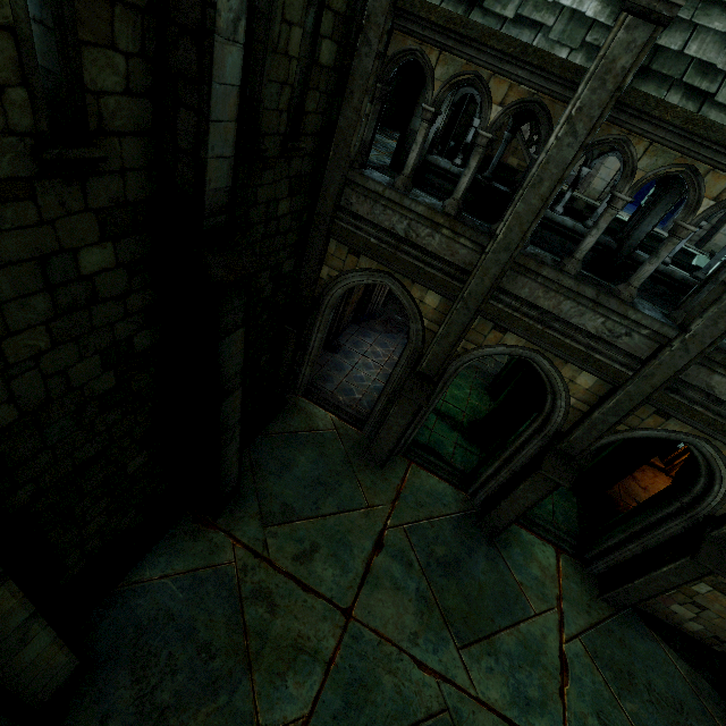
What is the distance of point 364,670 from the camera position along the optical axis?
6.14 m

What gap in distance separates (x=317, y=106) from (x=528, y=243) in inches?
157

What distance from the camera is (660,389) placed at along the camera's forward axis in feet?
19.8

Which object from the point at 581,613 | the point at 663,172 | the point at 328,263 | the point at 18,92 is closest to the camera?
the point at 18,92

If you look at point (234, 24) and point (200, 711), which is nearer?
point (234, 24)

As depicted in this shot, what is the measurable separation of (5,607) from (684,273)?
14.7 m

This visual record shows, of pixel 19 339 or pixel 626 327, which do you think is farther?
pixel 626 327

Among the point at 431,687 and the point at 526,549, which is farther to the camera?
the point at 526,549

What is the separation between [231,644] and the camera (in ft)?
19.1

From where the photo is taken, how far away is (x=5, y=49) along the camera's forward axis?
7.36 feet

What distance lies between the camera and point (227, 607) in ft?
20.2

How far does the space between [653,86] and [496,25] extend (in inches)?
83.1

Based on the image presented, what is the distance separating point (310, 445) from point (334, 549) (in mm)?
2539

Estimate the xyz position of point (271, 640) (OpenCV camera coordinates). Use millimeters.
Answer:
(-1516, 4605, 6027)

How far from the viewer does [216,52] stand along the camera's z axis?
3006 millimetres

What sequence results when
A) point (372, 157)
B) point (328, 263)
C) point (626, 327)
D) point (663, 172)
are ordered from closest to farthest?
point (663, 172) → point (626, 327) → point (328, 263) → point (372, 157)

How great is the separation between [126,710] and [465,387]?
38.4 feet

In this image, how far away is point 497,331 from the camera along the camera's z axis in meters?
6.92

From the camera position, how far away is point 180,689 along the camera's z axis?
5.27m

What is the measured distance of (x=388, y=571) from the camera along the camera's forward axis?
7.48 m

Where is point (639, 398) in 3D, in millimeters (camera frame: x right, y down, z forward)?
(4771, 617, 6270)

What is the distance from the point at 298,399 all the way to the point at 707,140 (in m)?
9.10

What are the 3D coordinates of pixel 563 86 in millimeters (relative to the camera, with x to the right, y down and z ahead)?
(2700, -3724, 4895)
